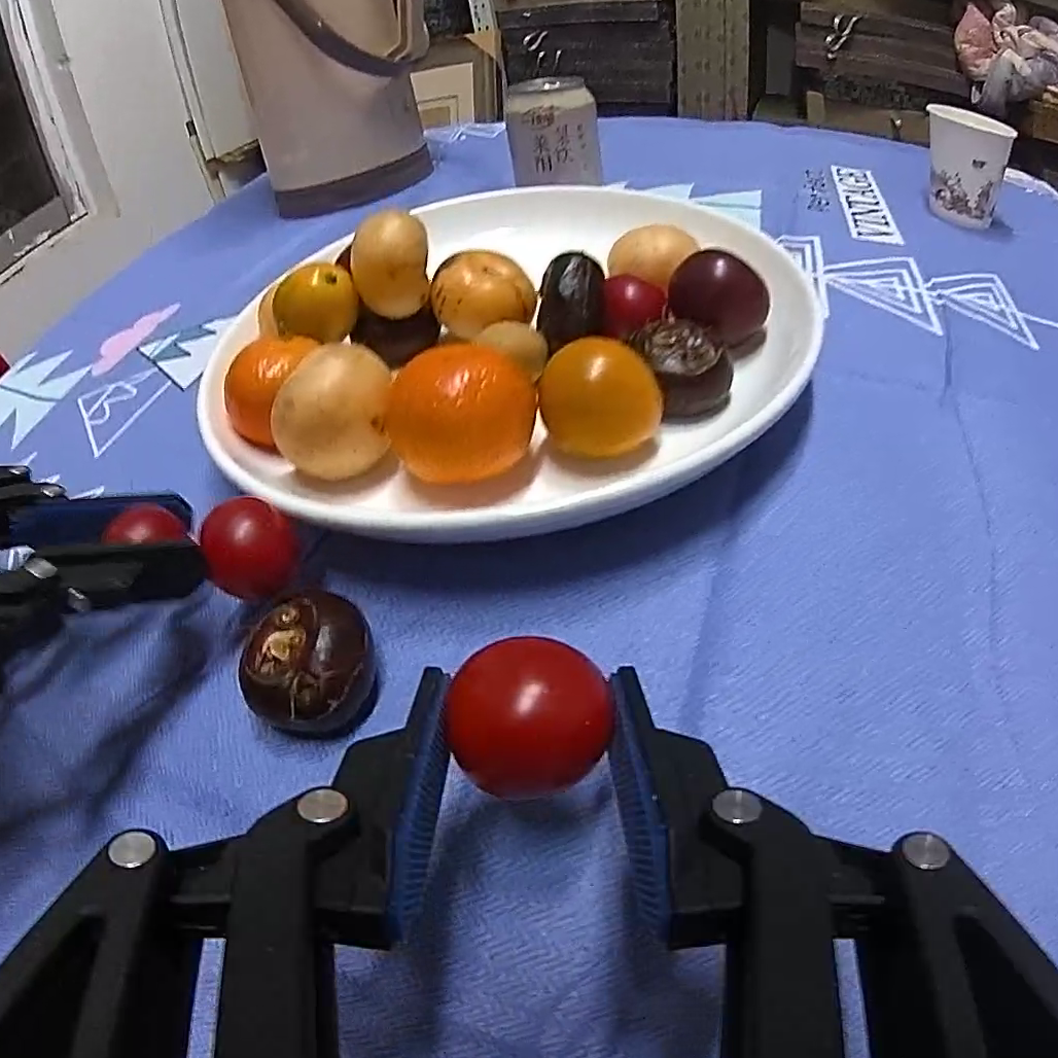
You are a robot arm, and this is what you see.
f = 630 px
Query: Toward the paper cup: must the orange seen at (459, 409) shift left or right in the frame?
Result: right
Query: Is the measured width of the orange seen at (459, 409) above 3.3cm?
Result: yes
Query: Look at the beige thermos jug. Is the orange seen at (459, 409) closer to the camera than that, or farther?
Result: closer
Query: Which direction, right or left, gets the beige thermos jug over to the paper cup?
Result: right
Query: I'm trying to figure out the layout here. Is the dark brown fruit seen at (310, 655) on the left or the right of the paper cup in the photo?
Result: left
